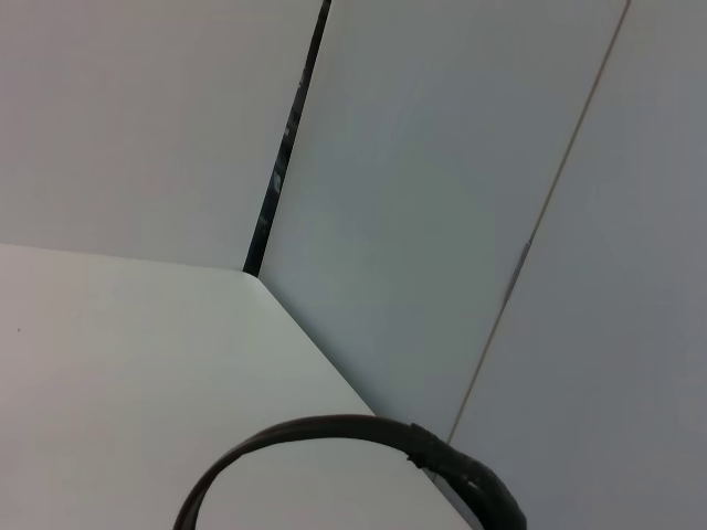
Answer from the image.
In terms of distance from the camera, by what margin does the spot at 343,357 exceed the spot at 156,440?
~204 mm

How far back from the lens is the spot at 371,28?
~675 mm

Tell me how far into the scene the spot at 61,273 sits, measured from the camera.
~670 mm

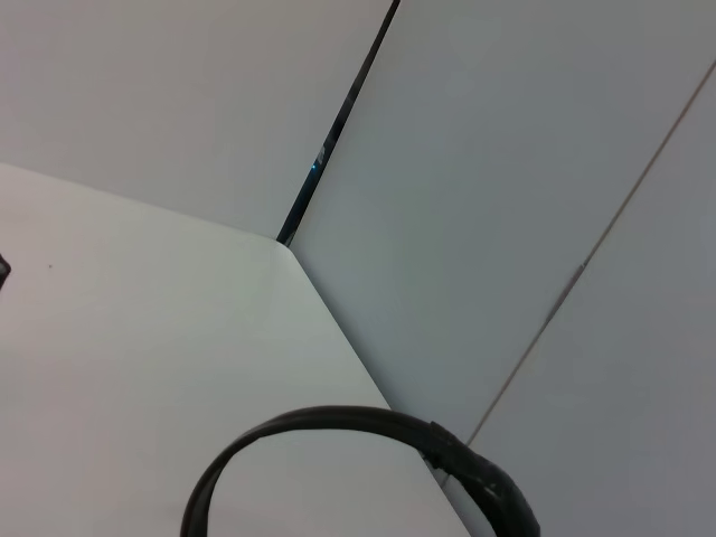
In terms of distance from the camera, by what margin does the spot at 452,87 exceed the spot at 608,284?
~177 mm

How far back from the lens is the spot at 288,93?
~736 mm

Tell me how far into the scene the spot at 452,122 sits, measured from the camera.
~623 mm

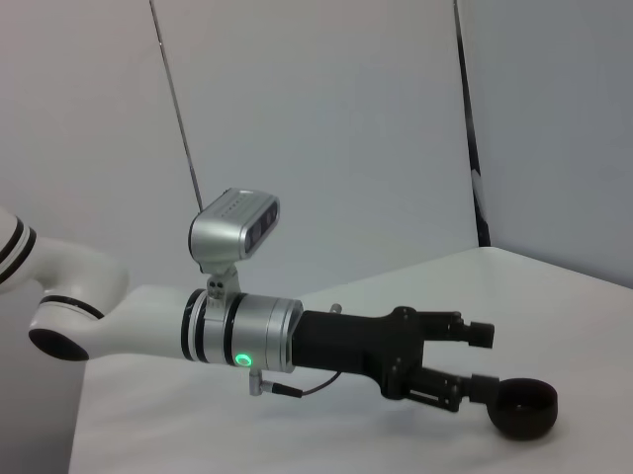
How far back from the lens is the teacup seen at 524,411?
~439 mm

Tell me how far into the scene the spot at 272,185 sits, measured from the camera.
~811 mm

